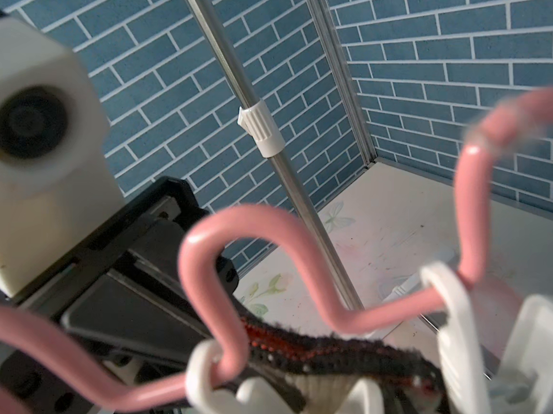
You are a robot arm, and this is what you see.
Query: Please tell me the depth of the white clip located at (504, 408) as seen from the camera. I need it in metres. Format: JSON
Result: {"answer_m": 0.082}
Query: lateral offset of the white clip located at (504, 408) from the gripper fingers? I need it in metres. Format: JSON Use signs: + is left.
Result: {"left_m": -0.050}
